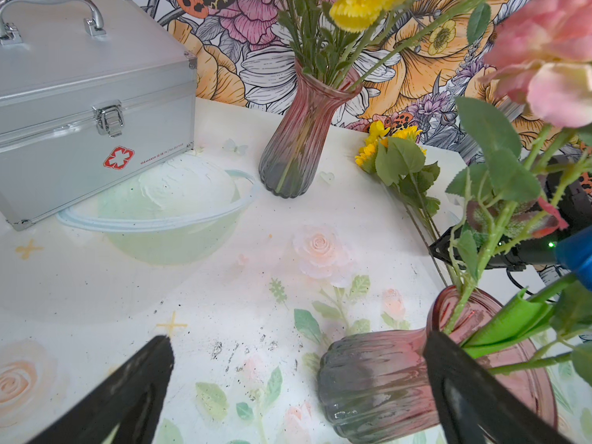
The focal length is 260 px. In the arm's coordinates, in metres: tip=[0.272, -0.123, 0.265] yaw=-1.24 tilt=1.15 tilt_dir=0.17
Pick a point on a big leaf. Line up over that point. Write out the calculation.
Big leaf: pixel (580, 306)
Going straight down, the gripper lands at: (222, 395)
Gap right in the image ≈ 0.194 m
Gap up in the image ≈ 0.035 m
Image right, in the arm's axes = (cos(yaw), sin(yaw)) = (cos(-1.24), sin(-1.24)) = (0.325, -0.946)
Image up, in the arm's axes = (-sin(yaw), cos(yaw)) = (0.946, 0.325)
Move = gap right × image right + gap up × image up = 0.194 × (0.325, -0.946) + 0.035 × (0.946, 0.325) = (0.096, -0.172) m
Goal = tip + move = (0.272, -0.123) + (0.096, -0.172) = (0.368, -0.295) m
Length of the move = √(0.096² + (-0.172)²) = 0.197 m
Already lined up (within 0.02 m)? 0.197 ≥ 0.02, so no
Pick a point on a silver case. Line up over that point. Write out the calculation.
Silver case: pixel (25, 97)
Going straight down, the gripper lands at: (222, 395)
Gap right in the image ≈ -0.224 m
Gap up in the image ≈ 0.194 m
Image right, in the arm's axes = (cos(yaw), sin(yaw)) = (cos(-1.24), sin(-1.24)) = (0.325, -0.946)
Image up, in the arm's axes = (-sin(yaw), cos(yaw)) = (0.946, 0.325)
Move = gap right × image right + gap up × image up = -0.224 × (0.325, -0.946) + 0.194 × (0.946, 0.325) = (0.111, 0.275) m
Goal = tip + move = (0.272, -0.123) + (0.111, 0.275) = (0.383, 0.152) m
Length of the move = √(0.111² + 0.275²) = 0.297 m
Already lined up (within 0.02 m)? 0.297 ≥ 0.02, so no
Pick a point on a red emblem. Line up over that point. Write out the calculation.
Red emblem: pixel (121, 155)
Going straight down, the gripper lands at: (222, 395)
Gap right in the image ≈ -0.182 m
Gap up in the image ≈ 0.245 m
Image right, in the arm's axes = (cos(yaw), sin(yaw)) = (cos(-1.24), sin(-1.24)) = (0.325, -0.946)
Image up, in the arm's axes = (-sin(yaw), cos(yaw)) = (0.946, 0.325)
Move = gap right × image right + gap up × image up = -0.182 × (0.325, -0.946) + 0.245 × (0.946, 0.325) = (0.173, 0.252) m
Goal = tip + move = (0.272, -0.123) + (0.173, 0.252) = (0.445, 0.129) m
Length of the move = √(0.173² + 0.252²) = 0.306 m
Already lined up (within 0.02 m)? 0.306 ≥ 0.02, so no
